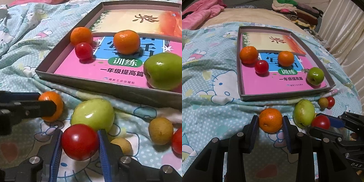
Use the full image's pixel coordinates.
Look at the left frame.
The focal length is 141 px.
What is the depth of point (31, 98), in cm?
18.0
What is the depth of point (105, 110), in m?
0.136
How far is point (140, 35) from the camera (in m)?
0.217
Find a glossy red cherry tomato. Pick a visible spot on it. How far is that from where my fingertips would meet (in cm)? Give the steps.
Where the fingertips would meet: pixel (82, 135), depth ≈ 12.9 cm
Glossy red cherry tomato: pixel (80, 142), depth ≈ 9.9 cm
Forward = object depth - fingertip depth = 9.9 - 12.9 = -3.0 cm
Right of the fingertips ≈ -0.2 cm
Down from the fingertips ≈ -0.4 cm
Straight-line distance = √(forward² + right² + down²) = √((-3.0)² + (-0.2)² + (-0.4)²) = 3.0 cm
